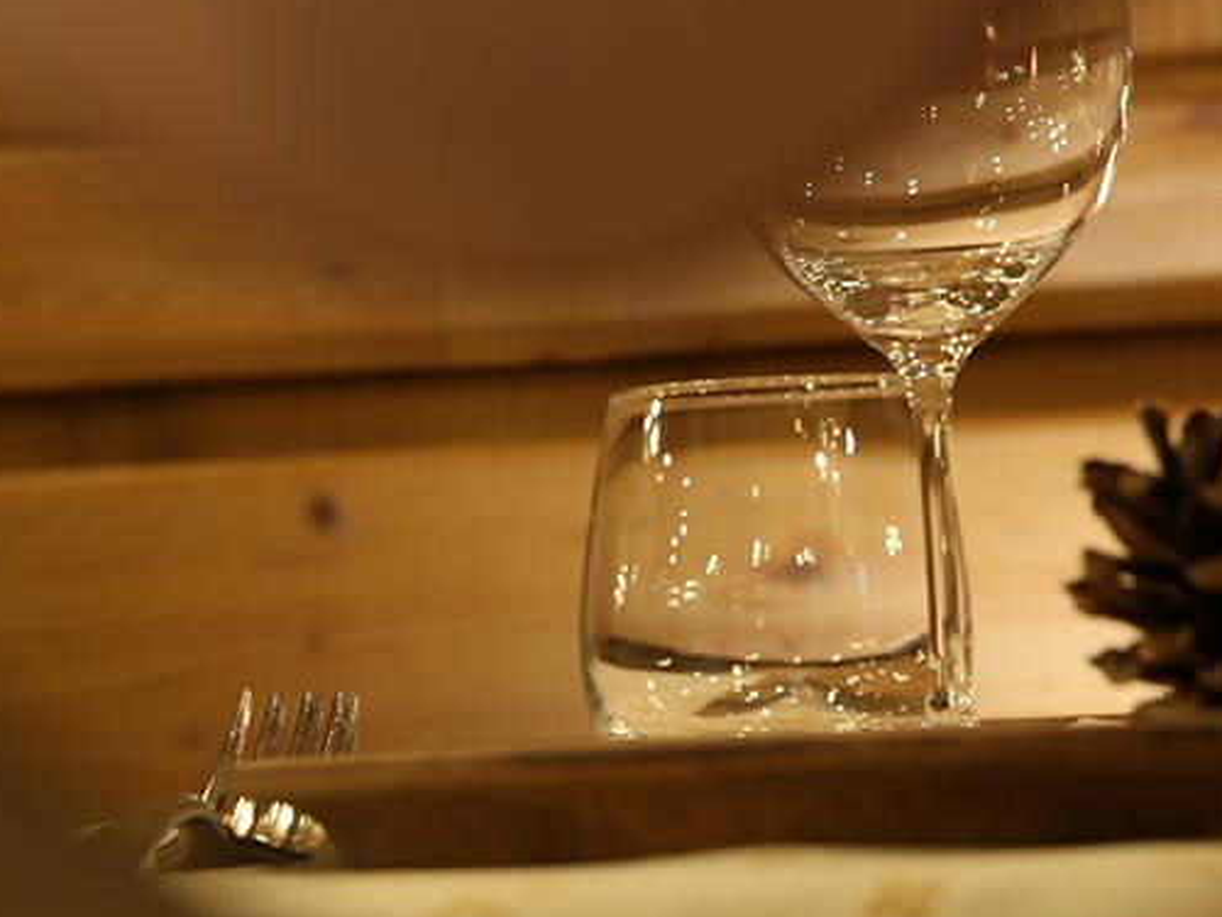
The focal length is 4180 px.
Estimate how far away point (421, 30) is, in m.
0.478
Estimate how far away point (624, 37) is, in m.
0.477
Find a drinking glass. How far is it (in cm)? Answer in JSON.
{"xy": [964, 228], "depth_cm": 99.3}
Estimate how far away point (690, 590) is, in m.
0.929
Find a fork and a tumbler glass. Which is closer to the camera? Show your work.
Fork: at (248, 815), depth ≈ 83.8 cm
Tumbler glass: at (761, 561), depth ≈ 92.7 cm
Comparison: 83.8 < 92.7
Closer: fork
